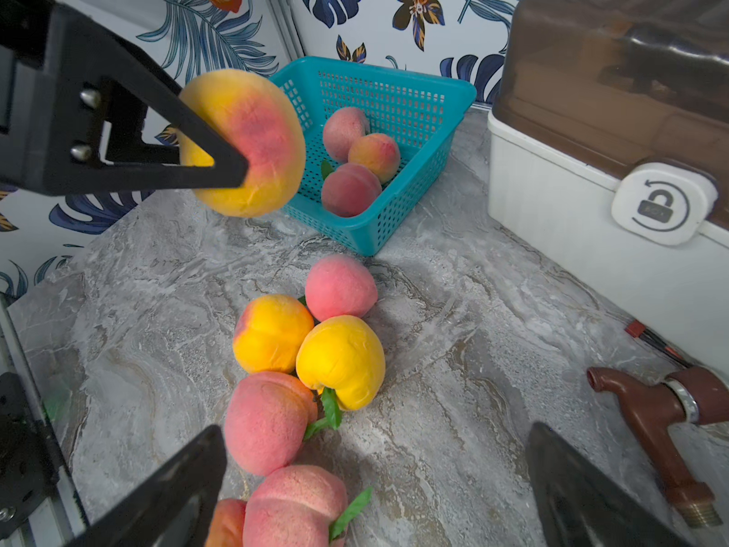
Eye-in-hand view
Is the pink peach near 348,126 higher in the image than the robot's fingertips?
yes

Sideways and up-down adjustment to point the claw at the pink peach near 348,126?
0.050 meters to the left; 0.060 meters up

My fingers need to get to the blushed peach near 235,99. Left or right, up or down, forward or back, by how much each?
0.075 meters to the left; 0.090 meters up; 0.114 meters forward

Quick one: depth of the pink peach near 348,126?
0.457 meters

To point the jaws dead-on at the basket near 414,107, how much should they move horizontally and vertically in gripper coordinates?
0.049 meters to the right; 0.084 meters up

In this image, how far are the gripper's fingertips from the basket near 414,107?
0.450 meters

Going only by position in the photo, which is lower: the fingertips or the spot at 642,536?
the spot at 642,536

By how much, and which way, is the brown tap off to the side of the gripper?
0.236 meters to the right

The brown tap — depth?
0.230 meters

